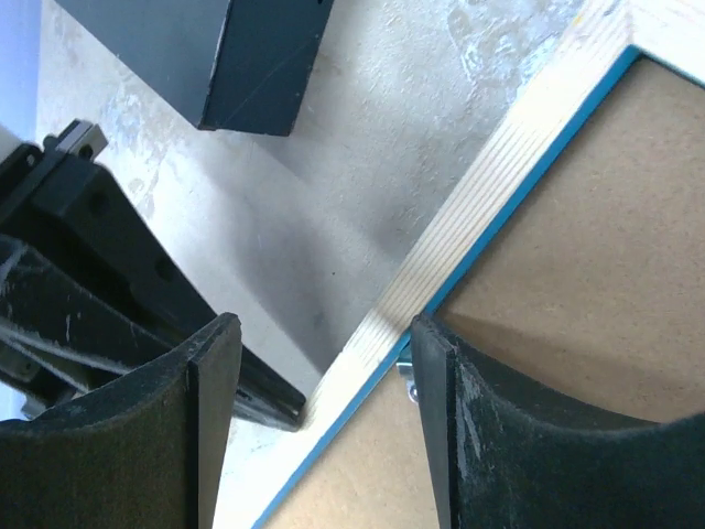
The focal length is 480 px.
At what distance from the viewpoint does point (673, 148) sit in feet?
0.373

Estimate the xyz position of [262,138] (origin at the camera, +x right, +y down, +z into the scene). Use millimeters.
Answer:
(-42, -59, 224)

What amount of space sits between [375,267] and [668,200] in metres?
0.095

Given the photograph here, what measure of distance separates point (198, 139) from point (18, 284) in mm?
163

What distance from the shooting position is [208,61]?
0.558 ft

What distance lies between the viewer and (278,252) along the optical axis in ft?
0.732

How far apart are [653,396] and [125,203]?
155 millimetres

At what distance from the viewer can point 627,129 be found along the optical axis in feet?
0.392

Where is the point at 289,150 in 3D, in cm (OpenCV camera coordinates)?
(-2.8, -5.0, 21.1)

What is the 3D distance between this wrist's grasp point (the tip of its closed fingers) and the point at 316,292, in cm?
5.8

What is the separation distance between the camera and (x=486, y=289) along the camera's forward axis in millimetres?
147

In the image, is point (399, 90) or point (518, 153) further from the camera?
point (399, 90)

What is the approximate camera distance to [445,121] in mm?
156

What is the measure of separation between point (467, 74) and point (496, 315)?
74 millimetres

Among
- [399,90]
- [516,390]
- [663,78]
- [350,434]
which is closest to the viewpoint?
[516,390]

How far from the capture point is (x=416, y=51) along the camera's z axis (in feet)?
0.527

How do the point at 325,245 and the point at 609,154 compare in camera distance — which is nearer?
the point at 609,154

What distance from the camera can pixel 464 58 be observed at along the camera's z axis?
5.86 inches

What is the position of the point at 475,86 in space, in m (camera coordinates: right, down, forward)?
(0.037, -0.054, 0.147)

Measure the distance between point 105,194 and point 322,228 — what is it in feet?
0.285

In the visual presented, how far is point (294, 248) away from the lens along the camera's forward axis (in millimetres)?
214

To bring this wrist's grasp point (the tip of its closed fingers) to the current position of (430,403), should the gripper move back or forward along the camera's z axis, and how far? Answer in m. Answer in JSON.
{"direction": "back", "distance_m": 0.027}

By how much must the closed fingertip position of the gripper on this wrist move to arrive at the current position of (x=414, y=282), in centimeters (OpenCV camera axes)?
(2.9, -1.2, 0.8)

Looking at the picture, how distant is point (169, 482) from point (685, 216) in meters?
0.123

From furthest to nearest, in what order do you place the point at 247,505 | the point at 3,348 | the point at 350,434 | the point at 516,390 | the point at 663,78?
1. the point at 247,505
2. the point at 350,434
3. the point at 3,348
4. the point at 663,78
5. the point at 516,390

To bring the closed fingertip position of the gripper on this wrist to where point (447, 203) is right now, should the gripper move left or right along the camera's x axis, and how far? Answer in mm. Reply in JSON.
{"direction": "right", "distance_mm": 37}

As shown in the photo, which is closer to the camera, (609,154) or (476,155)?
(609,154)
